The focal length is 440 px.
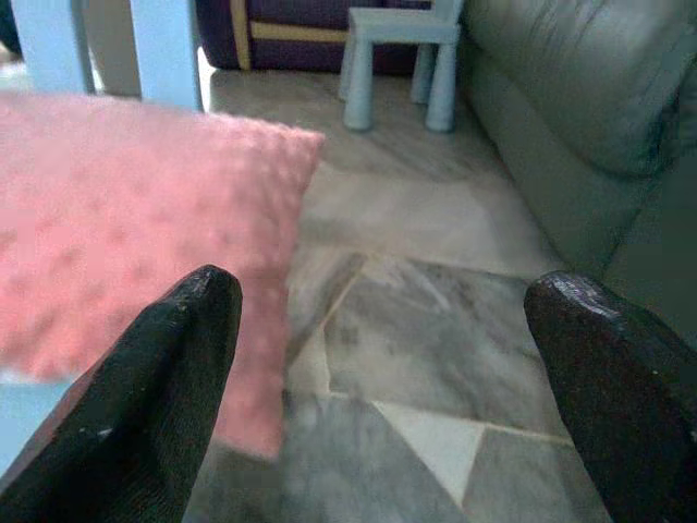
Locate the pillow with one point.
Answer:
(121,229)

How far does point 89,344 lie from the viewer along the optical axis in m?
0.200

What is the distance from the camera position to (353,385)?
23.26 inches

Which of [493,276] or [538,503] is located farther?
[493,276]

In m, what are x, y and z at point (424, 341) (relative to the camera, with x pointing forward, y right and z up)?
(0.661, 0.111, -0.121)

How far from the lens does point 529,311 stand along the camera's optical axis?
0.101m

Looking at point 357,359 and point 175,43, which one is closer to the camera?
point 175,43

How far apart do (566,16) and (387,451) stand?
0.682m

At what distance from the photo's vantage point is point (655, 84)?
473 millimetres

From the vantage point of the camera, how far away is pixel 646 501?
2.60 inches

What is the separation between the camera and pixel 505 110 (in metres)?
0.925

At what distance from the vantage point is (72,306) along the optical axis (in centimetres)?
20.2

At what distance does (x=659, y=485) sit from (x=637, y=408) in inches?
0.41

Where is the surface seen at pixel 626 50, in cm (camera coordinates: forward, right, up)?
(51.8, 32.7, 24.9)

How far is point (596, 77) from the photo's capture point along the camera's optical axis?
57.6cm

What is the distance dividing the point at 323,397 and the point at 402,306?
0.212m

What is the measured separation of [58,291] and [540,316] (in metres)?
0.205

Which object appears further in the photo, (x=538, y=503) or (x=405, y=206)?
(x=405, y=206)
